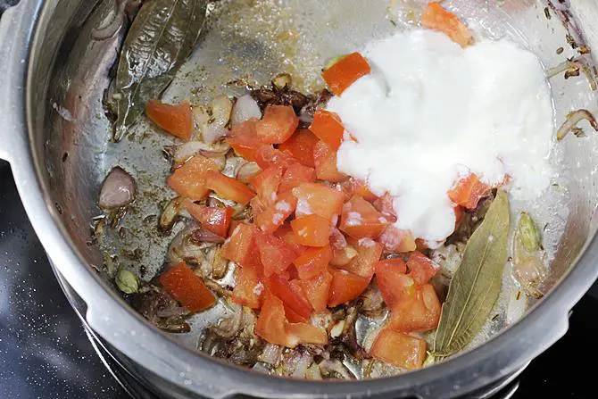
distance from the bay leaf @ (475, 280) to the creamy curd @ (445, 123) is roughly 5.9cm
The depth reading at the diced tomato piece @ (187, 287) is 38.3cm.
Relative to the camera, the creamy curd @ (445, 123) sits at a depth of 40.1cm.
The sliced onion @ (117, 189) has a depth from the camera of 40.1cm.
